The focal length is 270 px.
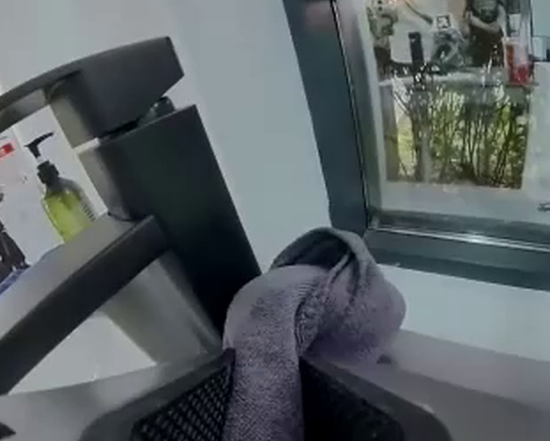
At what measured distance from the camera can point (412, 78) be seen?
49.1 cm

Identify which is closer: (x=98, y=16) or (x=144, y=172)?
(x=144, y=172)

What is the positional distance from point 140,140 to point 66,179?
12.35 inches

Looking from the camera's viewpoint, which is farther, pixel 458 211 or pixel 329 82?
pixel 458 211

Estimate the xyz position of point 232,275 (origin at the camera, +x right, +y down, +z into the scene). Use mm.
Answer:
(-20, 26, 126)

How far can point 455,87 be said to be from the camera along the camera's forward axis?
455 mm

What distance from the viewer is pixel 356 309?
0.112m

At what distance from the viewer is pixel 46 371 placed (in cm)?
20.1

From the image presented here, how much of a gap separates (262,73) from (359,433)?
0.381 m

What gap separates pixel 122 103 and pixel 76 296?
64 mm

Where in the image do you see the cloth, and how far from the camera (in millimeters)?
[273, 424], 81 millimeters

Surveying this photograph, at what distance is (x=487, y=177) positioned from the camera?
516 mm

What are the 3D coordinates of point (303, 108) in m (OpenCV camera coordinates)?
(0.046, -0.181, 0.415)

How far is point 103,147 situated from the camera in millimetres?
77

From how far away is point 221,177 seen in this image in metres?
0.114

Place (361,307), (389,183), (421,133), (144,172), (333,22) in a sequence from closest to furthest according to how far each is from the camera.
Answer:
(144,172)
(361,307)
(333,22)
(421,133)
(389,183)

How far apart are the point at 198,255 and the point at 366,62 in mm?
580

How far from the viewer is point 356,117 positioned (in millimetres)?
542
